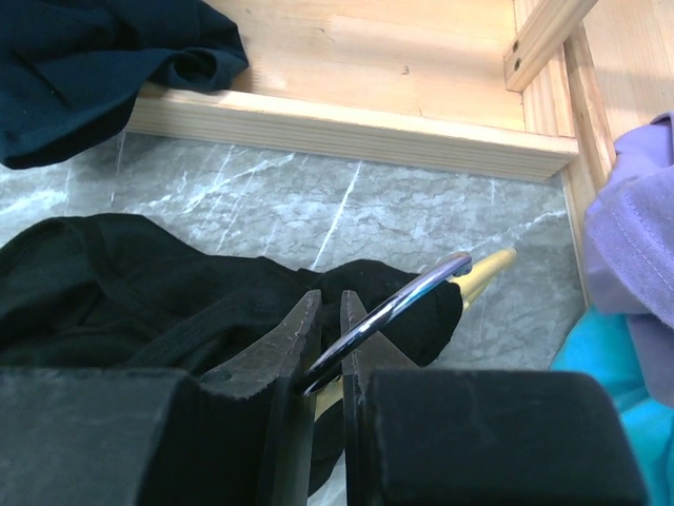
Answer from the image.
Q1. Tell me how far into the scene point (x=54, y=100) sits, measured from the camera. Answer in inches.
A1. Looks like 11.0 in.

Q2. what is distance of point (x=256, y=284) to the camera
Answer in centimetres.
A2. About 25.6 cm.

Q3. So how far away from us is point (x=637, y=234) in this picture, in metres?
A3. Point (x=637, y=234) sits about 0.138 m away.

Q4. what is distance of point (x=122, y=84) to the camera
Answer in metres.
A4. I'd estimate 0.274 m.

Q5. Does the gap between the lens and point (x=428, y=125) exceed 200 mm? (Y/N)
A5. Y

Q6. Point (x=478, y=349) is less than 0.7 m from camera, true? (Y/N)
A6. Y

